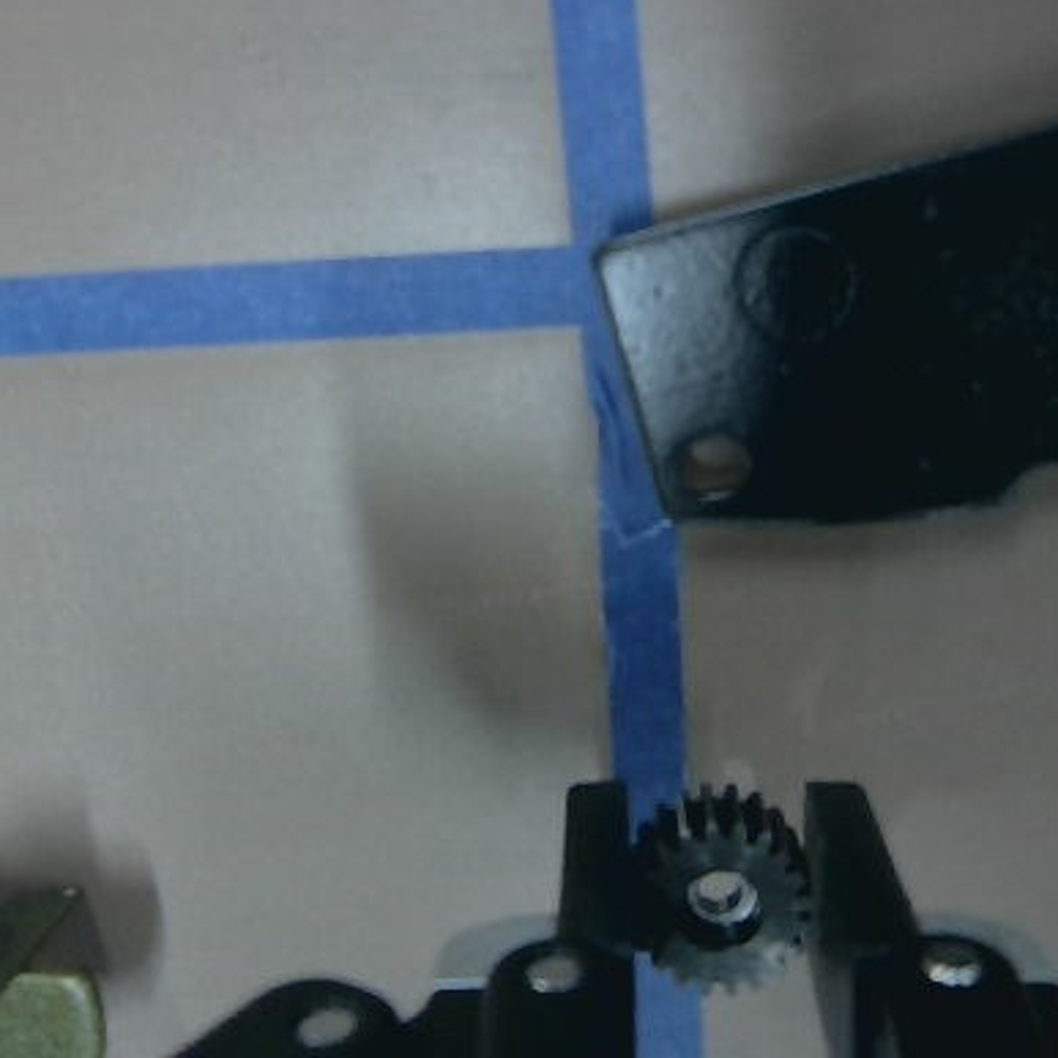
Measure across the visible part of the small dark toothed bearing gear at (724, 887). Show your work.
Real size ≈ 2.2 cm
Edge pixels: (718, 793), (731, 989)
Size in pixels = √((731 - 718)² + (989 - 793)²) = 196 px
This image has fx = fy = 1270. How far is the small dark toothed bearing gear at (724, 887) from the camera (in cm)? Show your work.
Depth = focal length · real size / size in pixels = 1270 · 2.2 / 196 = 14.3 cm
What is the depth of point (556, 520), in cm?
16.2
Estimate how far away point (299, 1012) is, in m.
0.104
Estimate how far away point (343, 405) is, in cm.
16.0
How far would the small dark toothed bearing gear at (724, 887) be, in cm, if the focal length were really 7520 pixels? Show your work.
Depth = focal length · real size / size in pixels = 7520 · 2.2 / 196 = 84.4 cm
